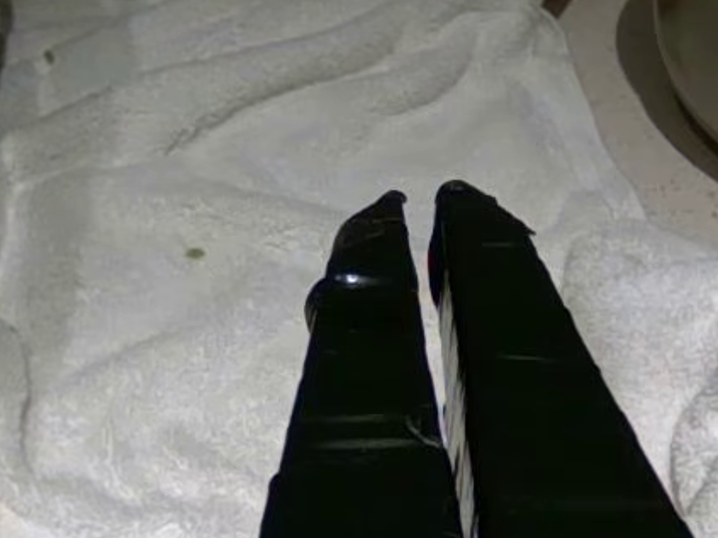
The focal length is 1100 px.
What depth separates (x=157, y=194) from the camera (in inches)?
17.73

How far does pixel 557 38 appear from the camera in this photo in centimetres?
54.8

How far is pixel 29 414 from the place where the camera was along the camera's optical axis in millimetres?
372

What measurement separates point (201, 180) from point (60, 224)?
6.1 centimetres

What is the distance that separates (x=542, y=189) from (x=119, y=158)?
0.588 feet

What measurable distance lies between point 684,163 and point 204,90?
21.8 centimetres

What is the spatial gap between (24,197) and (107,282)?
0.199 ft

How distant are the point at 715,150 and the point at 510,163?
0.097 metres

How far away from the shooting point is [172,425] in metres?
0.367

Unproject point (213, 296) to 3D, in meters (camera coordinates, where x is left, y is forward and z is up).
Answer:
(0.055, 0.412, -0.010)

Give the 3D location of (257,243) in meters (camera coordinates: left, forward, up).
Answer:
(0.040, 0.432, 0.010)

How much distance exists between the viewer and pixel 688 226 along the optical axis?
454 mm

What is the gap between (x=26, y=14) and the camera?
1.781 feet

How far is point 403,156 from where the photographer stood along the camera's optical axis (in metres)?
0.484

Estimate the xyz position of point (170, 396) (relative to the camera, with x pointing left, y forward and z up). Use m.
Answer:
(0.065, 0.376, -0.044)

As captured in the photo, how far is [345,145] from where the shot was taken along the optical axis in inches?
19.14

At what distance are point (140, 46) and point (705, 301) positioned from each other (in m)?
0.298

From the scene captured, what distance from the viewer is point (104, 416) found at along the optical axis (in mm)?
370
